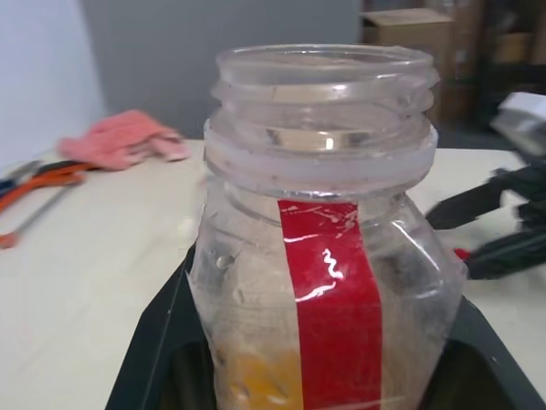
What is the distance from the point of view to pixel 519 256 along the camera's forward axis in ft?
0.731

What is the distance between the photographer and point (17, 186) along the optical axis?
48.1 cm

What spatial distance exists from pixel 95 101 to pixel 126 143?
0.283m

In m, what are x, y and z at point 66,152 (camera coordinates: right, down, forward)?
(-0.320, -0.082, 0.547)

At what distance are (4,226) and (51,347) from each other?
23.0 cm

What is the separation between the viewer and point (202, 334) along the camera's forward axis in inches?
2.37

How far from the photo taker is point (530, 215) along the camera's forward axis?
0.800 ft

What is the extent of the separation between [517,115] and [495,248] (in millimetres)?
93

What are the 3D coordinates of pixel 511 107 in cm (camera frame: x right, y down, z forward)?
(16.4, -6.7, 24.8)

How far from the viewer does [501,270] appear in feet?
0.754

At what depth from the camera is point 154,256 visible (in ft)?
1.102

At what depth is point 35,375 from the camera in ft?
0.718

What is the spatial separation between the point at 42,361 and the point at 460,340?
0.852ft

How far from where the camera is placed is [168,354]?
58 mm

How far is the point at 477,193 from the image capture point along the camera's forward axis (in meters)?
0.277

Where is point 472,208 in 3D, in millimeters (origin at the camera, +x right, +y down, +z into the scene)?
(155, 3, 281)

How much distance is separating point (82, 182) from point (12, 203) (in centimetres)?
9.0
